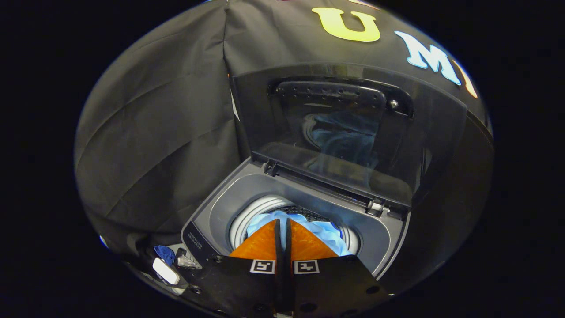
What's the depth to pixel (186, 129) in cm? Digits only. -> 50.4
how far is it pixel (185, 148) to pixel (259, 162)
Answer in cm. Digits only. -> 42.5
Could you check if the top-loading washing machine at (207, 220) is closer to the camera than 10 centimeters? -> no
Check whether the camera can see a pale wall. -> no
